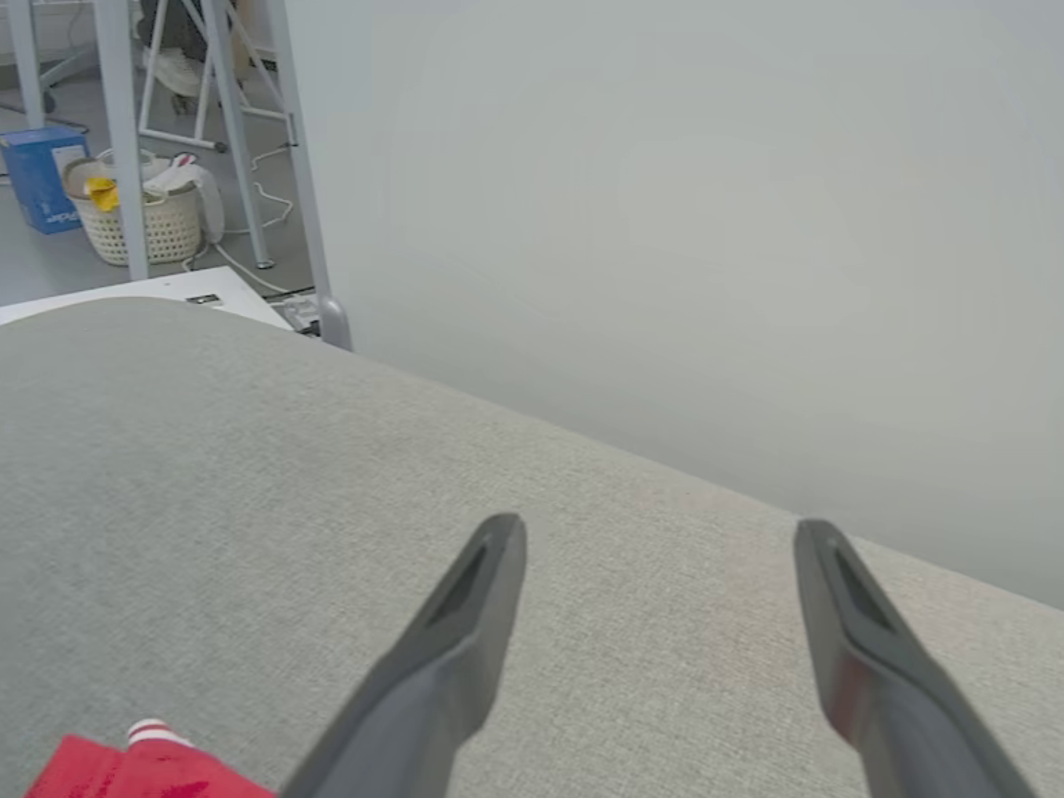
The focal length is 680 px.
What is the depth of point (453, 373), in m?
0.688
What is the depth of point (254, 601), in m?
0.326
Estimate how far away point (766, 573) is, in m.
0.379
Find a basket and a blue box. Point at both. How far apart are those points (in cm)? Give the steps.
Basket: pixel (173, 209), depth ≈ 120.1 cm
Blue box: pixel (37, 149), depth ≈ 121.5 cm
Offset across the image ≈ 30.7 cm
Depth offset = 121.5 − 120.1 = 1.4 cm
Total distance = √(offset across the image² + depth offset²) = √(30.7² + 1.4²) = 30.7 cm
